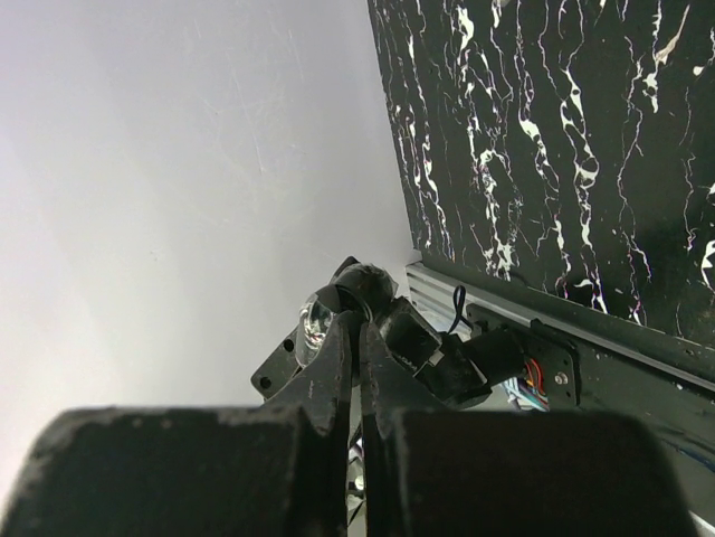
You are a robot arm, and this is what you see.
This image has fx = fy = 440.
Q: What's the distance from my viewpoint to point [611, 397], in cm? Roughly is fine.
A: Approximately 43 centimeters.
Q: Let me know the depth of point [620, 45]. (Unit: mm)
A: Approximately 315 millimeters.
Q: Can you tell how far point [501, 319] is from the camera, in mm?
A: Approximately 558 millimeters.
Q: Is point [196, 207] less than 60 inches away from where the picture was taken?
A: Yes.
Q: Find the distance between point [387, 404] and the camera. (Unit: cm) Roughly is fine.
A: Approximately 8 centimeters.
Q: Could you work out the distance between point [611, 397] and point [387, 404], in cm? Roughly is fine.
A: Approximately 43 centimeters.
